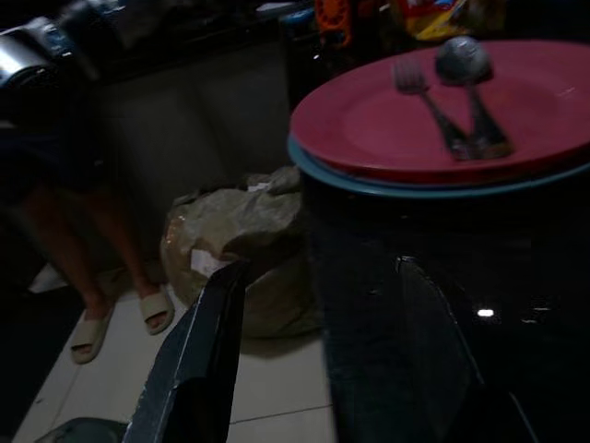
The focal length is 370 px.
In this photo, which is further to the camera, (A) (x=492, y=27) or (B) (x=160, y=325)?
(B) (x=160, y=325)

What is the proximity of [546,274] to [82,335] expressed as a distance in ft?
4.590

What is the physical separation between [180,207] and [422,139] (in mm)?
907

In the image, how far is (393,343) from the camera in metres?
0.140

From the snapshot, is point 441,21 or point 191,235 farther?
point 191,235

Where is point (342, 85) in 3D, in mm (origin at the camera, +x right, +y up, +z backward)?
(41, 114, -332)

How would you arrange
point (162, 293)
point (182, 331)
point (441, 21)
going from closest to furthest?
point (182, 331) → point (441, 21) → point (162, 293)

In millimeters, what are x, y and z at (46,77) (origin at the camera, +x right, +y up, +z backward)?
(-206, 111, -306)

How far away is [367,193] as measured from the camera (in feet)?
0.650

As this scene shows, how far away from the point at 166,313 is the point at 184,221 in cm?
43.3

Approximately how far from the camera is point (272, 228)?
898mm

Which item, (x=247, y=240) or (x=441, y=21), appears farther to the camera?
(x=247, y=240)

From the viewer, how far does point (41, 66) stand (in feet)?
0.996

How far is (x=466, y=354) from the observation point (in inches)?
2.71

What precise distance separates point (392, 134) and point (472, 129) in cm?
5.4

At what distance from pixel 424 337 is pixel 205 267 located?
2.960ft

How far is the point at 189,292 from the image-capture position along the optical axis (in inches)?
40.27

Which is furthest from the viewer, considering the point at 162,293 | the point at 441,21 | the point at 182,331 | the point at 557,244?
the point at 162,293

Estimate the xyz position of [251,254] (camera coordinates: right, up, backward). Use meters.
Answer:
(-0.111, -0.101, -0.912)

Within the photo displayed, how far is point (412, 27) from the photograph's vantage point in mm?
472

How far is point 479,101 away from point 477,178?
92mm

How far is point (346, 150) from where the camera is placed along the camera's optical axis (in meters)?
0.239

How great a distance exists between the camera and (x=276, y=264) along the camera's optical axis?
0.926 metres
